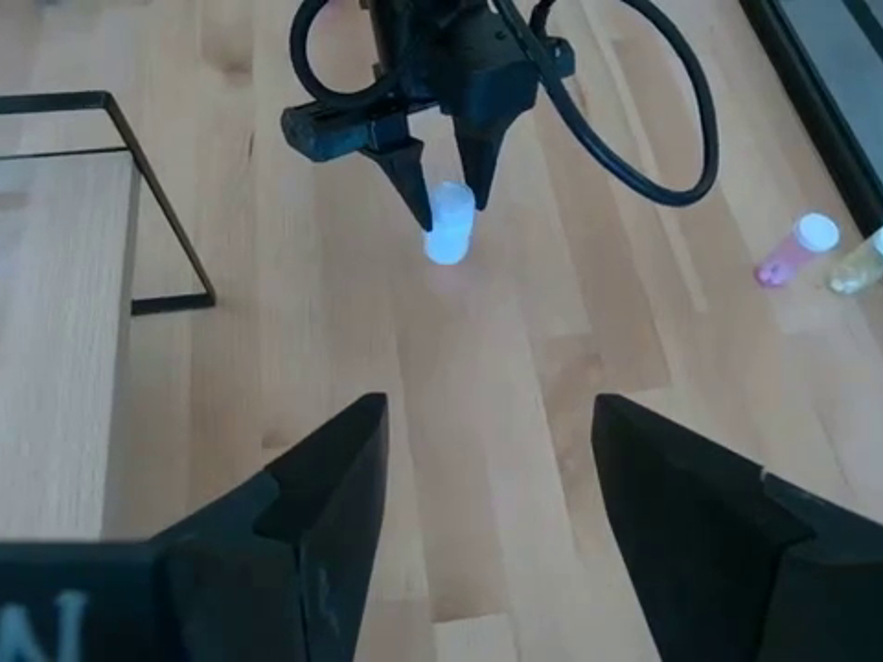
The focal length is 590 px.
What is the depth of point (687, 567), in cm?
7.4
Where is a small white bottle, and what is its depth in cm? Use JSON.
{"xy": [455, 203], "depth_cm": 39.6}
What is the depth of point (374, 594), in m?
0.345
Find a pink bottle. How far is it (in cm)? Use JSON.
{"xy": [815, 236], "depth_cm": 39.8}
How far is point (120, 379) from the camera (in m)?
0.248
